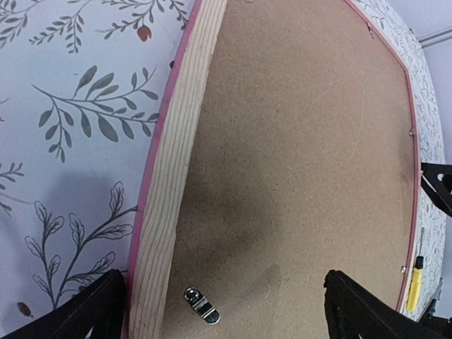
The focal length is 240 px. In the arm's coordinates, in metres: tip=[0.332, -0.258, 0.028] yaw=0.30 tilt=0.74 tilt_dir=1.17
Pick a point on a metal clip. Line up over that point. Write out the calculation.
Metal clip: pixel (198, 301)
Spot straight below the gripper: (203, 274)
Offset right in the image ≈ -0.003 m
Offset up in the image ≈ -0.016 m
Image right, in the arm's axes = (cos(yaw), sin(yaw)) = (cos(0.30), sin(0.30)) = (0.955, 0.296)
Image up, in the arm's axes = (-sin(yaw), cos(yaw)) = (-0.296, 0.955)
Move = offset right × image right + offset up × image up = -0.003 × (0.955, 0.296) + (-0.016) × (-0.296, 0.955) = (0.002, -0.016) m
Target = tip + move = (0.332, -0.258) + (0.002, -0.016) = (0.334, -0.274) m
Length of the move = √(0.002² + (-0.016)²) = 0.016 m
Lined up before the move (within 0.02 m)? 0.016 < 0.02, so yes
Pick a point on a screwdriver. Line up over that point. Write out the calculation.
Screwdriver: pixel (417, 279)
Spot straight below the gripper: (203, 274)
Offset right in the image ≈ 0.361 m
Offset up in the image ≈ -0.114 m
Image right, in the arm's axes = (cos(yaw), sin(yaw)) = (cos(0.30), sin(0.30)) = (0.955, 0.296)
Image up, in the arm's axes = (-sin(yaw), cos(yaw)) = (-0.296, 0.955)
Move = offset right × image right + offset up × image up = 0.361 × (0.955, 0.296) + (-0.114) × (-0.296, 0.955) = (0.378, -0.002) m
Target = tip + move = (0.332, -0.258) + (0.378, -0.002) = (0.710, -0.260) m
Length of the move = √(0.378² + (-0.002)²) = 0.378 m
Lined up before the move (within 0.02 m)? 0.378 ≥ 0.02, so no
